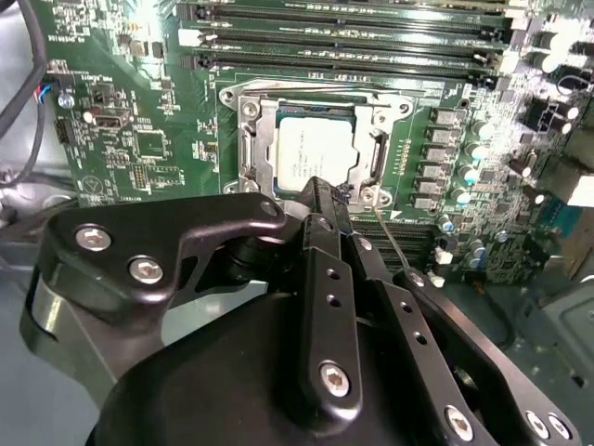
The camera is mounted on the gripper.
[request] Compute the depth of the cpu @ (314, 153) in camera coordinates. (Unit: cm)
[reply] I'd say 20.2 cm.
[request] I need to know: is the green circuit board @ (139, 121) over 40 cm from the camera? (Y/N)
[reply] N
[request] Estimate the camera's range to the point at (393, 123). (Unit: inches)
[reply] Around 7.8 in.
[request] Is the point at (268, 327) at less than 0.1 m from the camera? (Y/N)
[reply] Y
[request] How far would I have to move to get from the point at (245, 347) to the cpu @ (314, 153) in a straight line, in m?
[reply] Roughly 0.148 m.
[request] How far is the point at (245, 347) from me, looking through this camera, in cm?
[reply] I'd estimate 6.9 cm.
